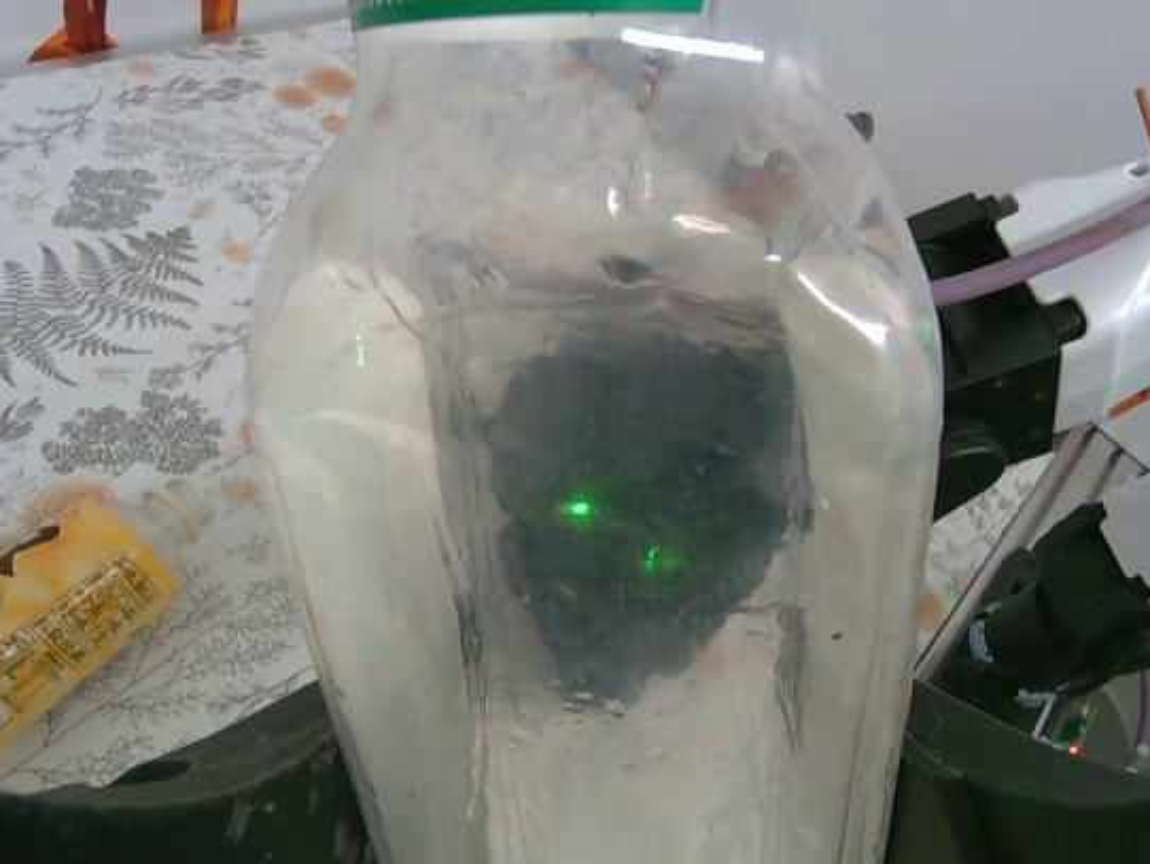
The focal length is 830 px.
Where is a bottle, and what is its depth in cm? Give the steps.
Location: (45, 614)
Endpoints: (6, 553), (99, 666)
Span in pixels = sqrt((99 - 6)**2 + (666 - 553)**2) = 146 px
Physical span ~ 5.9 cm
Distance = focal length * physical span / span in pixels = 830 * 5.9 / 146 = 33.5 cm
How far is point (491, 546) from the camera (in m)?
0.077
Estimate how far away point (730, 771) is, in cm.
8.2
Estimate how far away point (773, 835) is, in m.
0.083
